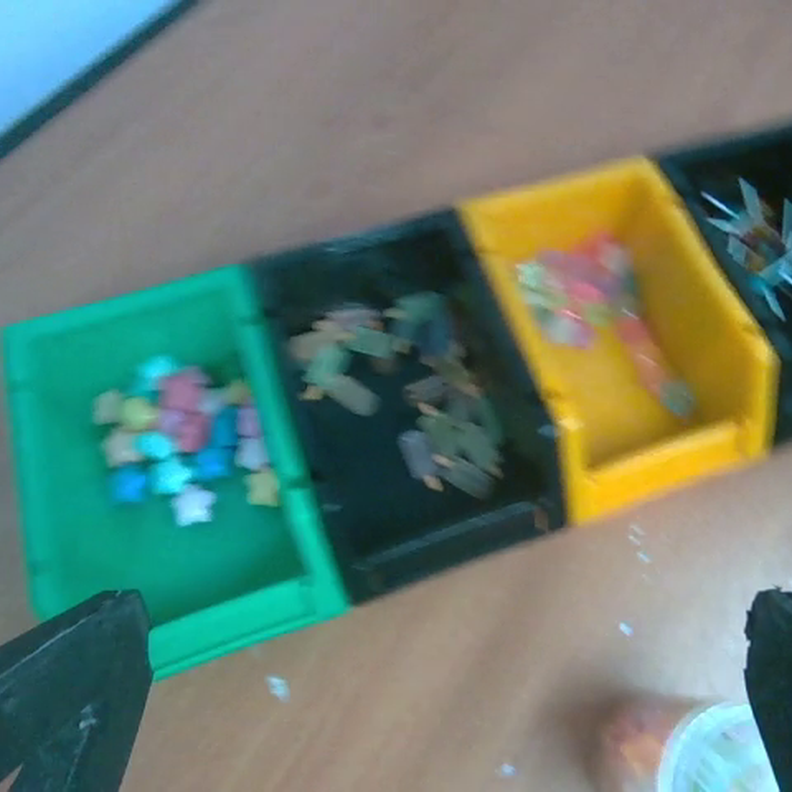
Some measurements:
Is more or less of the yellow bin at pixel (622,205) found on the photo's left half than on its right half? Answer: less
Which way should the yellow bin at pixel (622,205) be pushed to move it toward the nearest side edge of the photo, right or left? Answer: right
